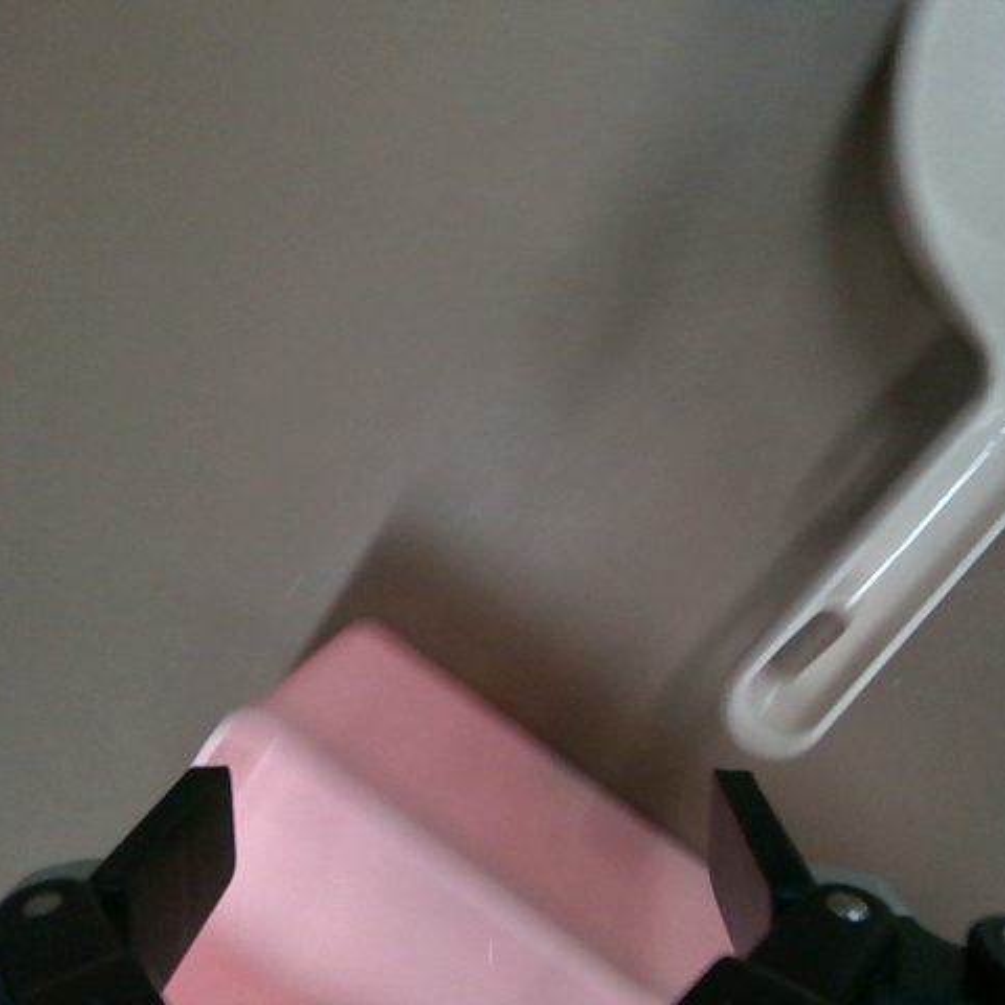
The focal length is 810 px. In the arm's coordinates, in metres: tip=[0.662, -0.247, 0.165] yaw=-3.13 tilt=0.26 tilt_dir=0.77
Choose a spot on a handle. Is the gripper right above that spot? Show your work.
Handle: at (836, 637)
Where the gripper would land: (579, 555)
Offset right in the picture ≈ 0.100 m
Offset up in the picture ≈ -0.028 m
Picture right, in the arm's axes = (cos(yaw), sin(yaw)) = (cos(-3.13), sin(-3.13)) = (-1.000, -0.012)
Picture up, in the arm's axes = (-sin(yaw), cos(yaw)) = (0.012, -1.000)
Move = offset right × picture right + offset up × picture up = 0.100 × (-1.000, -0.012) + (-0.028) × (0.012, -1.000) = (-0.100, 0.027) m
Target = tip + move = (0.662, -0.247) + (-0.100, 0.027) = (0.562, -0.220) m
Distance to move = √((-0.100)² + 0.027²) = 0.104 m
Lined up (within 0.02 m)? 0.104 ≥ 0.02, so no
